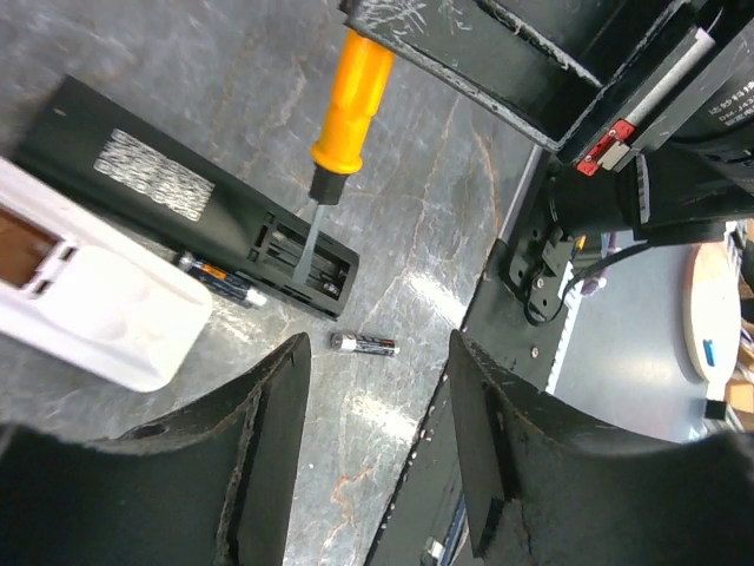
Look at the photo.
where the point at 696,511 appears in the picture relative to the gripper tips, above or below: below
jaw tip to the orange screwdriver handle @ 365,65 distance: 8.7 cm
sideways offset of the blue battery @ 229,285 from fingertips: 6.7 cm left
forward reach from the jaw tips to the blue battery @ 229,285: 5.2 cm
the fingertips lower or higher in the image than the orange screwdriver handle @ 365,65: lower
